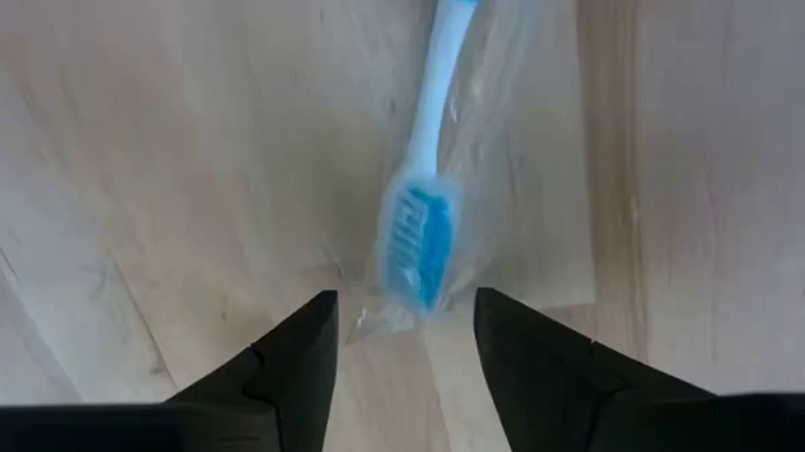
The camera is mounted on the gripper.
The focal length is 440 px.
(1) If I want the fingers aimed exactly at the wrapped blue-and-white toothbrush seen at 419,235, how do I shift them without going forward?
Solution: The planar move that aligns the end effector with the wrapped blue-and-white toothbrush seen at 419,235 is 0.0 cm right and 2.0 cm up.
